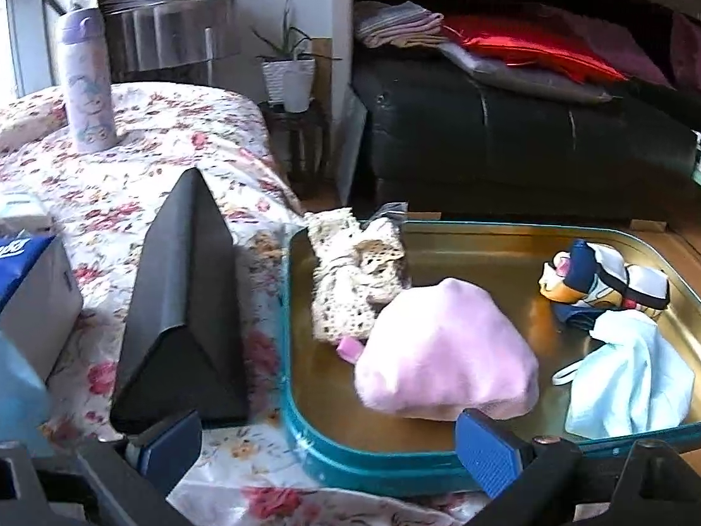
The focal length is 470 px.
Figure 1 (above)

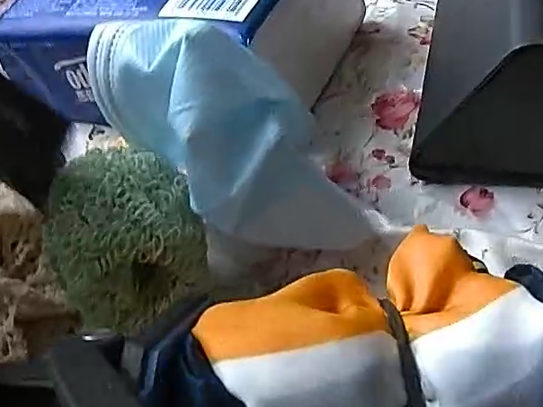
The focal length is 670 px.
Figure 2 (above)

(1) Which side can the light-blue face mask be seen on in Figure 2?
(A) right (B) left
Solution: B
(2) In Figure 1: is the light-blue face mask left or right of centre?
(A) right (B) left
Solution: A
